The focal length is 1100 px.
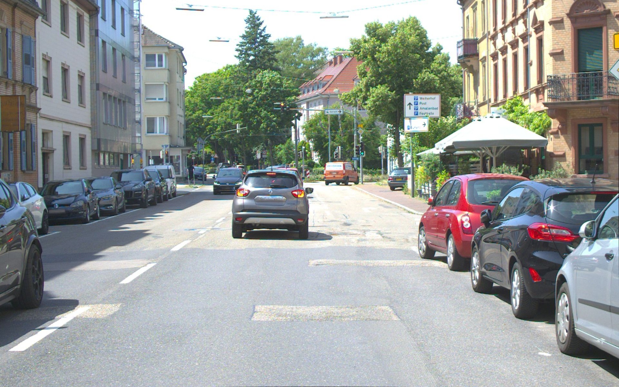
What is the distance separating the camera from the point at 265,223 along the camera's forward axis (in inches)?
961

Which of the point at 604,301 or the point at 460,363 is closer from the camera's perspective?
the point at 604,301

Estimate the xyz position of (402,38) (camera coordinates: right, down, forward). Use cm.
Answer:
(684, -1085, 7964)

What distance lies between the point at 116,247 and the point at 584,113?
22.9m

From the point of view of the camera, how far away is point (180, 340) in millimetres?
9957

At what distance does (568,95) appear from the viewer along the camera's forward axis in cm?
3999

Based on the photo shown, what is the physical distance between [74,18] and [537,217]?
140 feet

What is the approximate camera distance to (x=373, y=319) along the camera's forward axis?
11411mm

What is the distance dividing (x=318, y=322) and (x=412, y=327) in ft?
3.42

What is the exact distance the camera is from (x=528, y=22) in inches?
1892

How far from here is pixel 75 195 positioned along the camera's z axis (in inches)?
1359

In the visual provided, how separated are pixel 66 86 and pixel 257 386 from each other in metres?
42.0

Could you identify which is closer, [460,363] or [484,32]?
[460,363]

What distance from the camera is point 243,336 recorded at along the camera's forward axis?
10.2 metres

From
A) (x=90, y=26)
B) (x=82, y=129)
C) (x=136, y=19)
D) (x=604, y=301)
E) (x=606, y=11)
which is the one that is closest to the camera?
(x=604, y=301)

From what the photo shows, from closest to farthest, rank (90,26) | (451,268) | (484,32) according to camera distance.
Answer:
(451,268) → (90,26) → (484,32)

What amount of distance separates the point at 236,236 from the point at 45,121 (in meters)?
21.4

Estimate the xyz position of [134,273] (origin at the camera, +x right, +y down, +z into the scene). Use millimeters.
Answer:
(-2598, 1249, 16596)

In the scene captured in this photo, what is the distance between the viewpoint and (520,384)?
8039mm

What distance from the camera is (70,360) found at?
893 centimetres

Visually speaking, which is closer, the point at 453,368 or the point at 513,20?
the point at 453,368

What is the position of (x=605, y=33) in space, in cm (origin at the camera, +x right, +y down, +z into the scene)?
(1074, -558, 3981)

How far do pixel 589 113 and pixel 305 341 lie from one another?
32.0m
